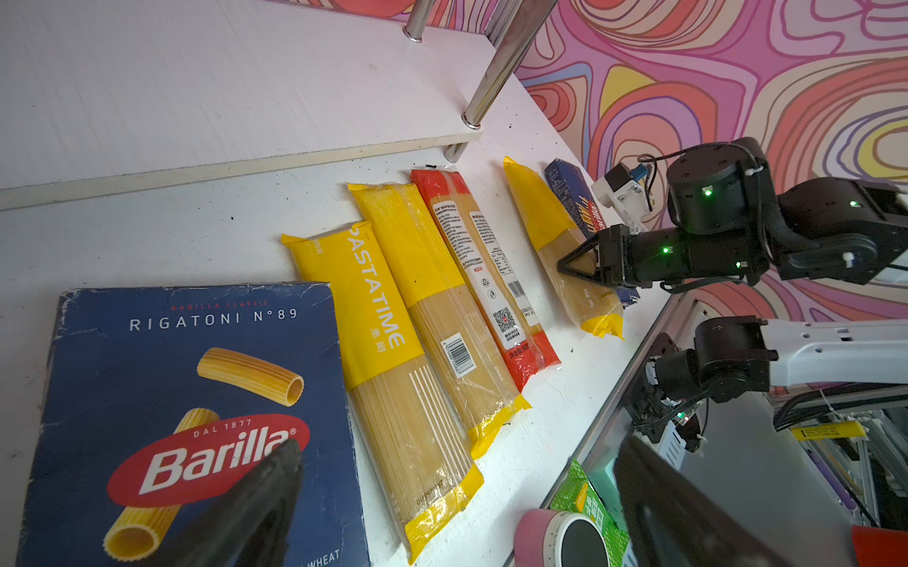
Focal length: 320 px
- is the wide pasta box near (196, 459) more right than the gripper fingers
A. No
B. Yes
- A.
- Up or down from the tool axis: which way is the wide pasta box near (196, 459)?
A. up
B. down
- B.
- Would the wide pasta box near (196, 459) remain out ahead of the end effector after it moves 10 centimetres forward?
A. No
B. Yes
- A.
